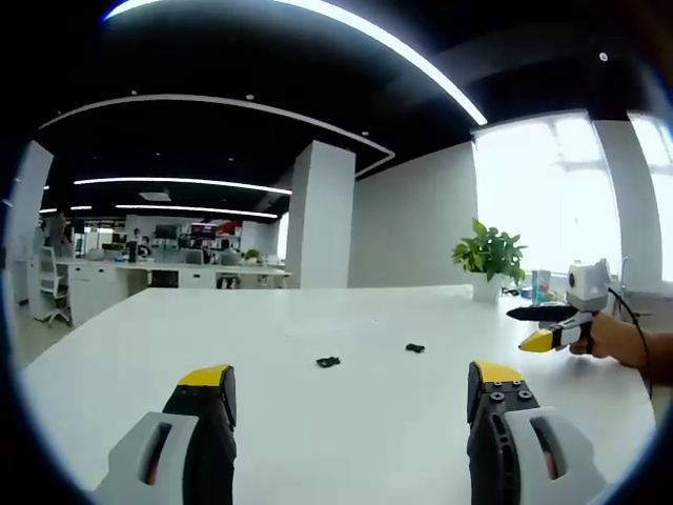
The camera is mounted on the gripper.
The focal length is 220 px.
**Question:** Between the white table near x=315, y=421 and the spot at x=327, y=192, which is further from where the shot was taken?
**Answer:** spot at x=327, y=192

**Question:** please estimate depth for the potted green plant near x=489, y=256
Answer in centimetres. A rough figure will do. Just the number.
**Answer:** 80

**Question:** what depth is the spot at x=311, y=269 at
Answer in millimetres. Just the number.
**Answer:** 2787

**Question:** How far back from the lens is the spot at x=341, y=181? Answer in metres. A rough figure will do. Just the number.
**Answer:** 2.92

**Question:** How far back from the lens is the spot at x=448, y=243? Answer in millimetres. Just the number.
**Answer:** 2525

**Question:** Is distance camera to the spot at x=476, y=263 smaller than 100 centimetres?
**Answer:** Yep

